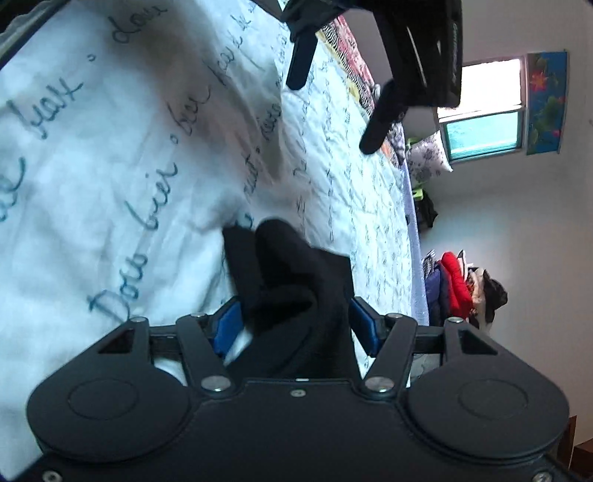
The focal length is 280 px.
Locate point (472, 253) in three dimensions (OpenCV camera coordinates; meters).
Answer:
(1.813, 0.121, 2.466)

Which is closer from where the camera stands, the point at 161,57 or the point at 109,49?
the point at 109,49

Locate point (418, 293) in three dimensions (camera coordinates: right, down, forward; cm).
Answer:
(53.7, 23.2, 113.8)

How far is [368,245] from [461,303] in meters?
1.648

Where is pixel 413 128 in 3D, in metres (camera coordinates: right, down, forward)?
(1.039, -1.027, 2.206)

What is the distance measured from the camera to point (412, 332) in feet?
0.272

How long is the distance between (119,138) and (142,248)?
0.060 m

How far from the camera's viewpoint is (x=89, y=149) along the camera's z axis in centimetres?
9.8

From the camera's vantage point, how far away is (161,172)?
139 millimetres

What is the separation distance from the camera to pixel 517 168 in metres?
2.373

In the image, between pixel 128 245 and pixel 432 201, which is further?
pixel 432 201

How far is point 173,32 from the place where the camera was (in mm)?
148

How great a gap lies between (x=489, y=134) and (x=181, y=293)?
10.519ft

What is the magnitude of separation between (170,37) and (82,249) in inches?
6.45

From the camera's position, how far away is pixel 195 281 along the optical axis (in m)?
0.146

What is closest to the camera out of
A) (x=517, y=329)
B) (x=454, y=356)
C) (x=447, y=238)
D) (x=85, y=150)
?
(x=454, y=356)

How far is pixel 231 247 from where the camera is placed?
0.162 m

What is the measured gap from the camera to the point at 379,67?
1.813 metres

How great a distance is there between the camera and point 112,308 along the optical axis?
0.330 ft

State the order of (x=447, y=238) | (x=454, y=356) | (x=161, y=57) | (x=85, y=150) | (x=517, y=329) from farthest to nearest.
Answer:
1. (x=447, y=238)
2. (x=517, y=329)
3. (x=161, y=57)
4. (x=85, y=150)
5. (x=454, y=356)

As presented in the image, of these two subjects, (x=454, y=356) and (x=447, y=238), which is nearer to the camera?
(x=454, y=356)

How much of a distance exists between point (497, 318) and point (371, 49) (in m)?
2.596

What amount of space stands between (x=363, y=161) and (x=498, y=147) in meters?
2.900
